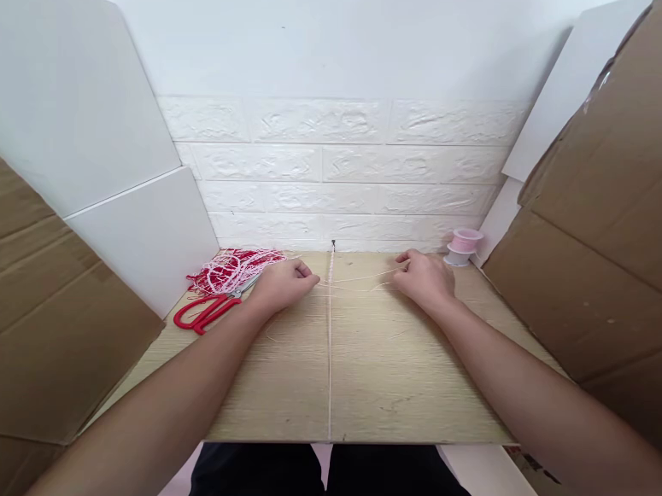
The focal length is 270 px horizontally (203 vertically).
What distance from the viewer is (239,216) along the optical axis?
51.9cm

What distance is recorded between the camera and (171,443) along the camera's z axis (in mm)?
213

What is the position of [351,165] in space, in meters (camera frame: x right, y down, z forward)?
(0.033, -0.175, 0.437)

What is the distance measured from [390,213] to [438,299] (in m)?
0.23

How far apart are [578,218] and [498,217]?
162 millimetres

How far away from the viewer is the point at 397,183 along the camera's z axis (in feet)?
1.51

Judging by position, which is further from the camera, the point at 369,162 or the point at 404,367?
the point at 369,162

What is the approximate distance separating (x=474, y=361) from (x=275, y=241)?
0.43 meters

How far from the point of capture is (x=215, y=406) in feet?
0.87

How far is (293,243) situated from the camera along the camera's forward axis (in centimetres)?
56.6

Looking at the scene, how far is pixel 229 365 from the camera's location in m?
0.29

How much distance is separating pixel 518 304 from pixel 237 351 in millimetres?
404

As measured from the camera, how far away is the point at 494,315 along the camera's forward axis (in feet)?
1.32

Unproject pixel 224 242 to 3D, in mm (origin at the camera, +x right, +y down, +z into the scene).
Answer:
(-223, -14, 568)

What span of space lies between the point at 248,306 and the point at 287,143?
0.32m

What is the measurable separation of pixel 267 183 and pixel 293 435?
0.45 m

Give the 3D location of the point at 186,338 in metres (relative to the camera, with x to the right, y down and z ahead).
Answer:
(-0.197, 0.164, 0.365)

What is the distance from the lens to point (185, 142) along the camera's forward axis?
418 millimetres

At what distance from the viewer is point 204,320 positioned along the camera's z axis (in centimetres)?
38.9

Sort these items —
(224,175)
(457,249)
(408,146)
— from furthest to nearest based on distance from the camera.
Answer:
(457,249), (224,175), (408,146)

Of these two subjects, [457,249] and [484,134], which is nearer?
[484,134]

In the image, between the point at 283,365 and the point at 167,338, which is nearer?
the point at 283,365

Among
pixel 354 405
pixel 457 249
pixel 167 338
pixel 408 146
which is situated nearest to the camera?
pixel 354 405
